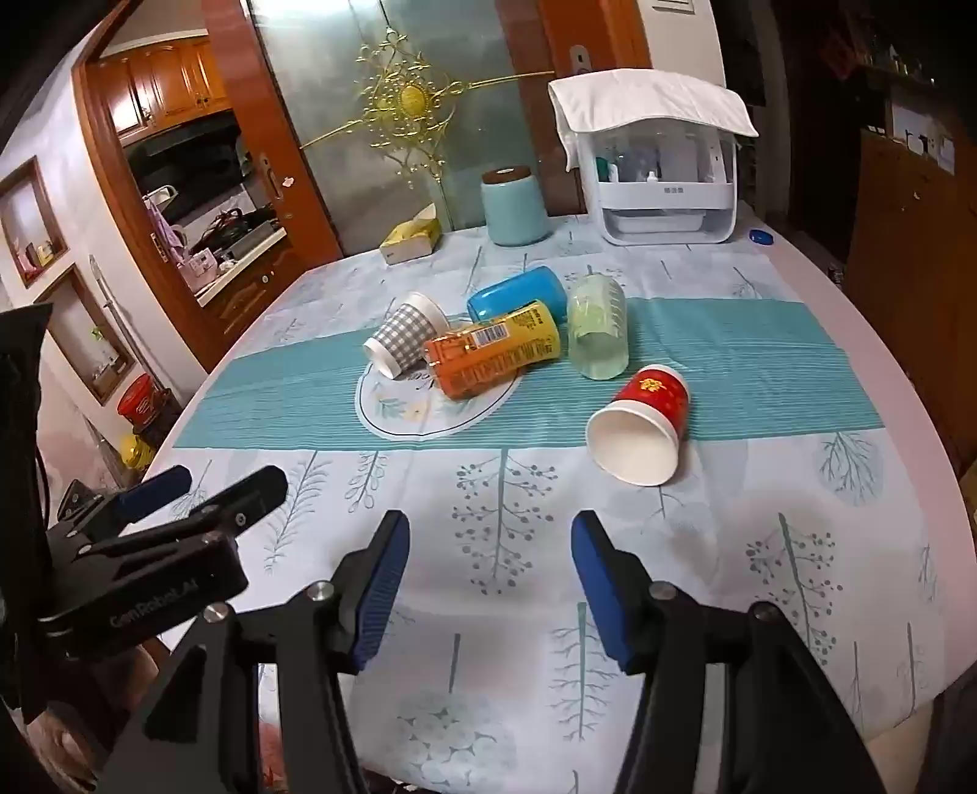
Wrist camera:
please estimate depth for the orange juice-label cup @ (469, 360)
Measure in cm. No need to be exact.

34 centimeters.

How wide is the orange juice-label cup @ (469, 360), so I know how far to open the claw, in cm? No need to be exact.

roughly 6 centimeters

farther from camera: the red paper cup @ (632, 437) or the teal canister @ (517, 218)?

It's the teal canister.

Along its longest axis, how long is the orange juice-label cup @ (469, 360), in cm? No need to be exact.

It comes to about 12 centimeters.

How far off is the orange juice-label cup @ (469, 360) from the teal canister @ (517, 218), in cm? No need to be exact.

roughly 38 centimeters

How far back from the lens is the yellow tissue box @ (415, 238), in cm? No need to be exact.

66 centimeters or so.

